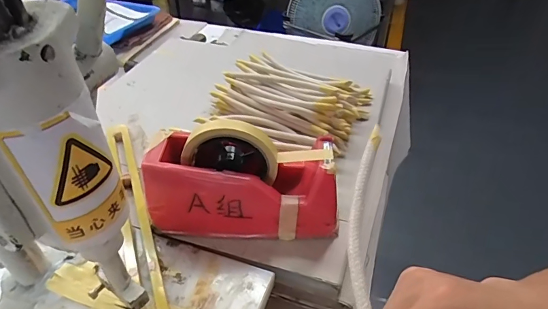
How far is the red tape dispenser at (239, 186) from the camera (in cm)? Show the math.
Opposite edges: (142, 175), (336, 181)
Physical size ≈ 20.2 cm
Size in pixels = √((336 - 142)² + (181 - 175)²) = 194 px
Focal length ≈ 390 px
Depth = focal length · physical size / size in pixels = 390 · 20.2 / 194 = 40.6 cm
